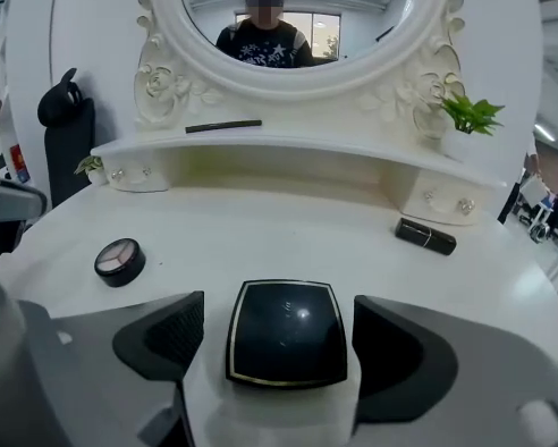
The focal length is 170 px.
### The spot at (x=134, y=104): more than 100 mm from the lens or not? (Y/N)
Y

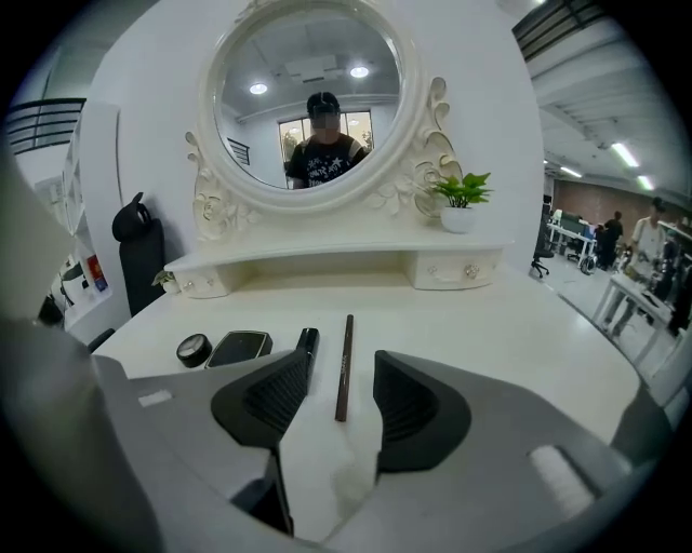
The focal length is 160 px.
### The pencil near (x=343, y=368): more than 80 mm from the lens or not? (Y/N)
Y

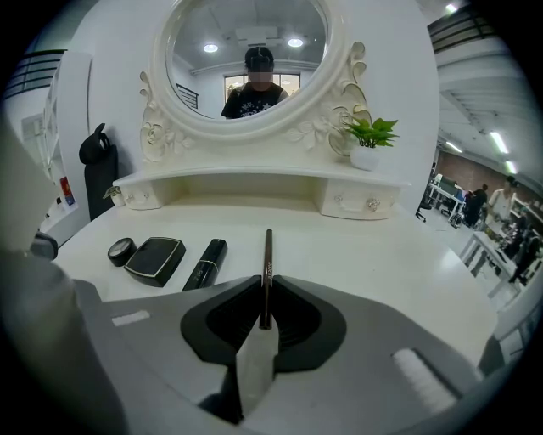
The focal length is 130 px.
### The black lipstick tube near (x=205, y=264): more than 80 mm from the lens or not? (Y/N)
Y

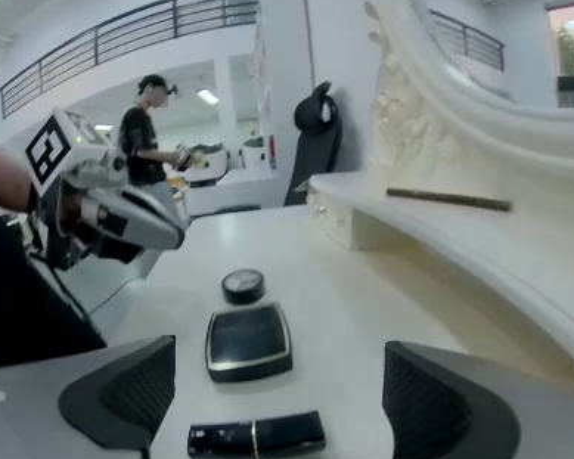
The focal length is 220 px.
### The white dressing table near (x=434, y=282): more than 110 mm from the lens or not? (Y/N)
Y

